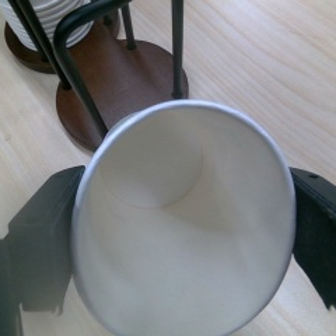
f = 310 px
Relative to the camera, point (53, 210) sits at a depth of 7.1 centimetres.
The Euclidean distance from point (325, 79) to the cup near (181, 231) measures 19.7 centimetres.
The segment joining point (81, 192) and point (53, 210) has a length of 0.8 centimetres.
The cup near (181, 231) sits 13.3 centimetres from the camera.
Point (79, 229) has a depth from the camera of 7.8 centimetres.
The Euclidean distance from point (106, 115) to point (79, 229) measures 16.9 centimetres.
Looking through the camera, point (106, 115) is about 23.5 centimetres away.
